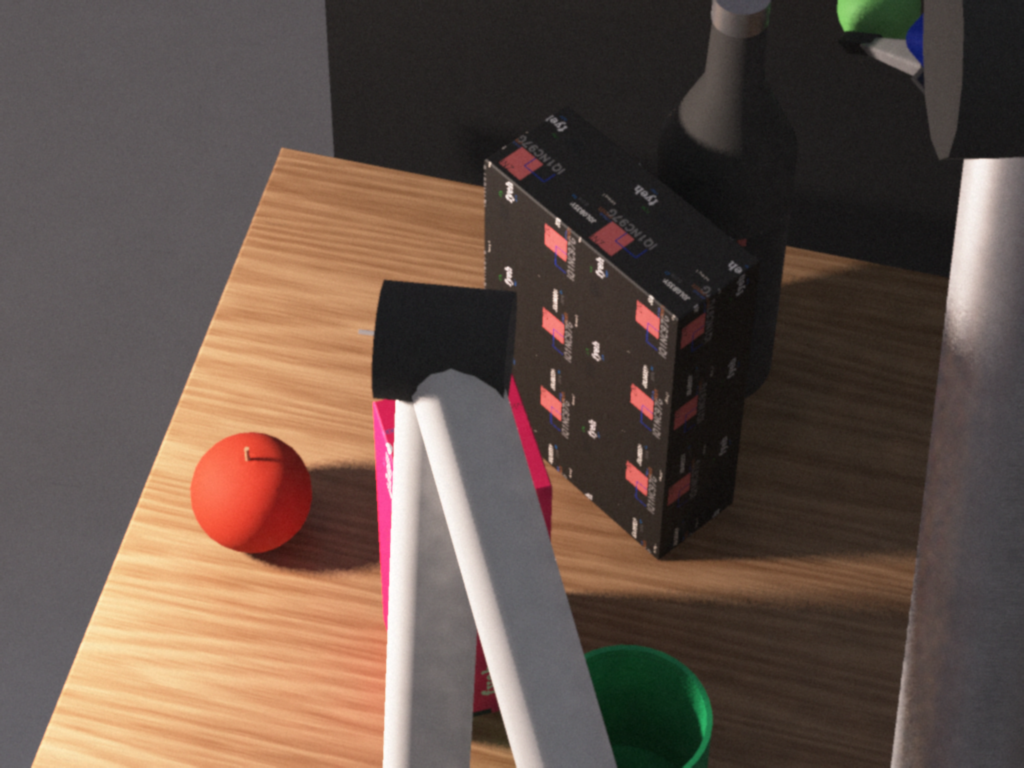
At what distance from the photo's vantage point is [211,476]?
1.652m

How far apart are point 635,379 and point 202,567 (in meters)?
0.278

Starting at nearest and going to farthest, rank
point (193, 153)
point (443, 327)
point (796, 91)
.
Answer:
point (443, 327) → point (796, 91) → point (193, 153)

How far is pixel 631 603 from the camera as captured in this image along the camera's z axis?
1671 millimetres

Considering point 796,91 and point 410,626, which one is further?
point 796,91

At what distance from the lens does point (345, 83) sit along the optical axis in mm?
2016

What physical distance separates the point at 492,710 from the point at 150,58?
1645 mm

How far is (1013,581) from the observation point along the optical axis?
1248 mm

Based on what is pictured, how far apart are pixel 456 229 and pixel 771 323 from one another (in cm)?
22.4

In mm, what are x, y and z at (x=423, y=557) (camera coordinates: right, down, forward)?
(-39, 77, 1329)

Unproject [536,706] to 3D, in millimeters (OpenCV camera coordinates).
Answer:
(10, 132, 1232)

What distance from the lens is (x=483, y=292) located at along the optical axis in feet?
4.223

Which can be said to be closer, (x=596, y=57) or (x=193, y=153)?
(x=596, y=57)

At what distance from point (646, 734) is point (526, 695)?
37.2 cm

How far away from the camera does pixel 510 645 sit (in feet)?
4.071

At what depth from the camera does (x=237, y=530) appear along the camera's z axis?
165.0 centimetres

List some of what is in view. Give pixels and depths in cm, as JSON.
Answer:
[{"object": "box", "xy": [622, 327], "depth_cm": 156.7}]

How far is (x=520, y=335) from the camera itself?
1665mm
